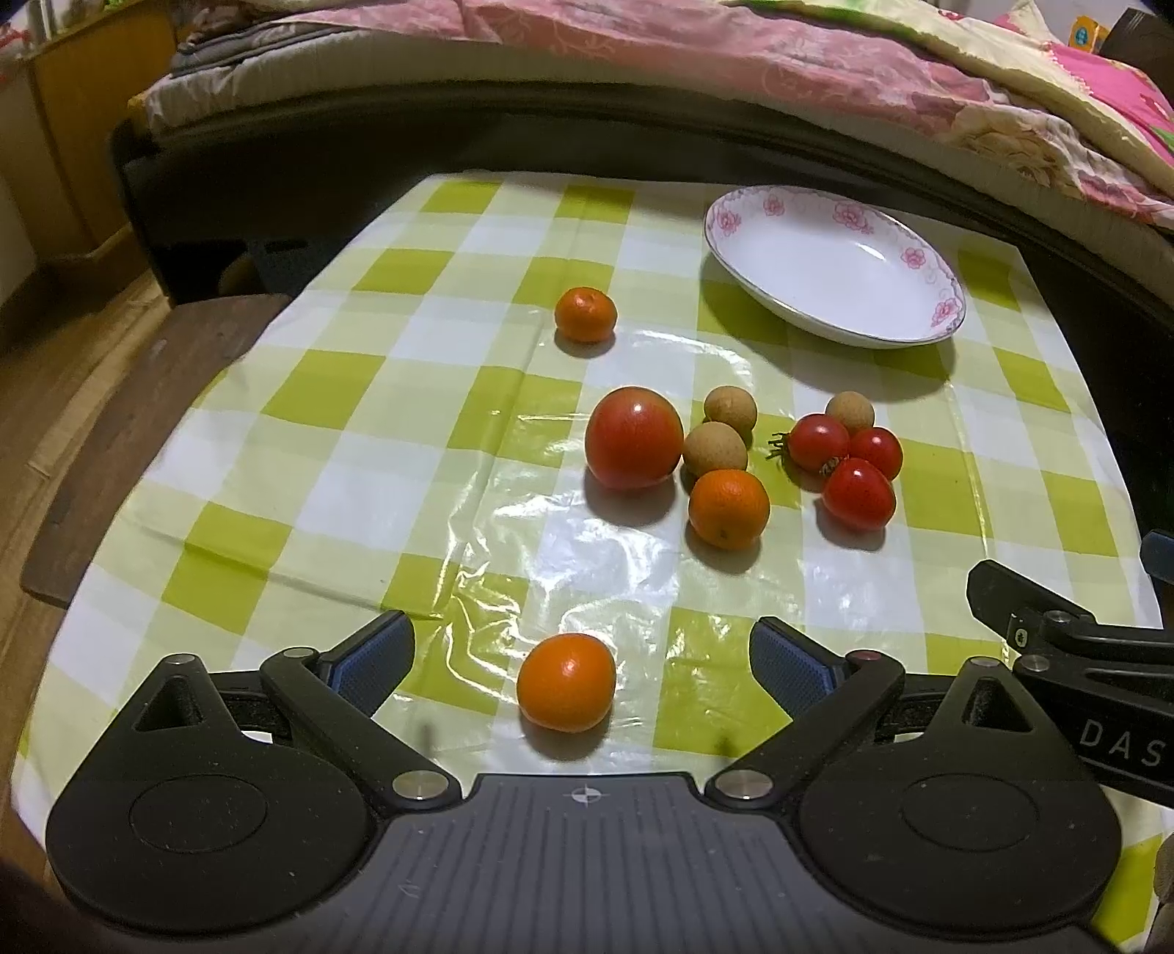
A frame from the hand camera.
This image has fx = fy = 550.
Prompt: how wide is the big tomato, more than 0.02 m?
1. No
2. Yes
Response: 2

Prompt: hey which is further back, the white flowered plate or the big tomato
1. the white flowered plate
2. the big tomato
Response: 1

